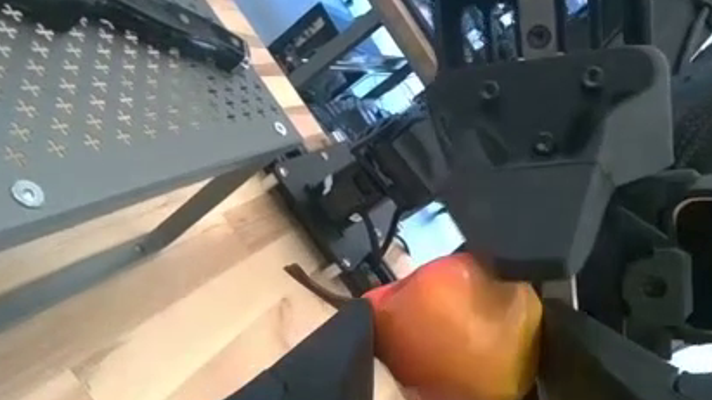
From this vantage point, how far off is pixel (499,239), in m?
0.090

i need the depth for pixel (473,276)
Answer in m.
0.092

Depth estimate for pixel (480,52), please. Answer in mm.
165

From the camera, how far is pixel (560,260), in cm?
8.2

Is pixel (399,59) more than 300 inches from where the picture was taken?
no

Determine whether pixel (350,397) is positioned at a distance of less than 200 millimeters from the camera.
yes

